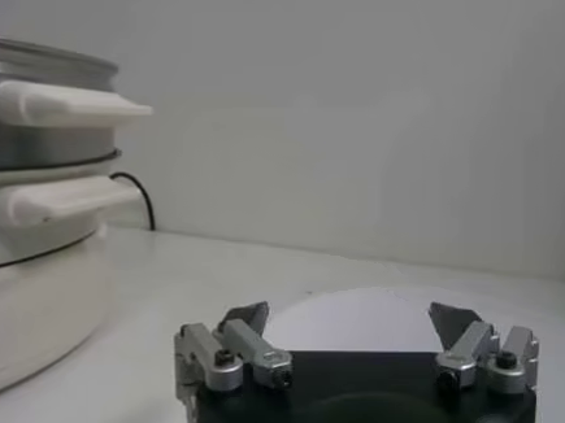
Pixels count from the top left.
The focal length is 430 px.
Which one is closer up, point (290, 127) or point (104, 147)? Answer: Point (104, 147)
between point (117, 402) and the white plate at (339, 318) which is further from camera Answer: The white plate at (339, 318)
Which has the larger distance to the camera, point (360, 122) or point (35, 405)? Answer: Point (360, 122)
Looking at this photo, what's the depth of point (126, 392), in cm? Answer: About 30.1 cm
Let me know the depth of point (242, 183). Report lengths in cm. Answer: About 63.3 cm
